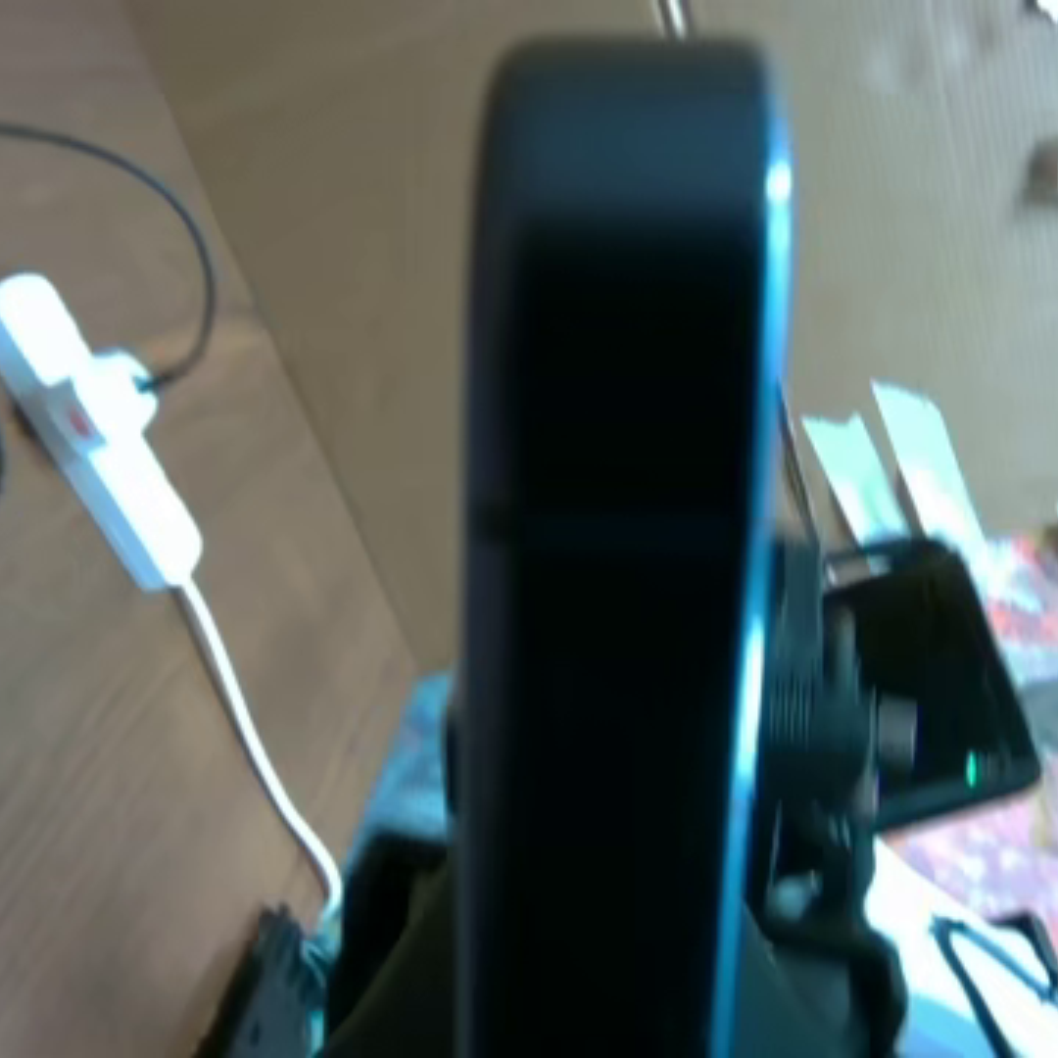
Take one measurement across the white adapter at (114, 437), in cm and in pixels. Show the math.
Real size ≈ 20.7 cm
Edges: (9, 279), (197, 560)
Apparent size = √((197 - 9)² + (560 - 279)²) = 338 px
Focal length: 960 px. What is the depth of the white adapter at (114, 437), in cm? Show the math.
Distance from the camera = focal length × real size / apparent size = 960 × 20.7 / 338 = 58.8 cm
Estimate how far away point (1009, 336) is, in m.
0.85
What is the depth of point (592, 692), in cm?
4.9
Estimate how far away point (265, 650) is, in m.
0.76
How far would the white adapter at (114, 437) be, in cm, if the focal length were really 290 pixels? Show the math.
Distance from the camera = focal length × real size / apparent size = 290 × 20.7 / 338 = 17.8 cm
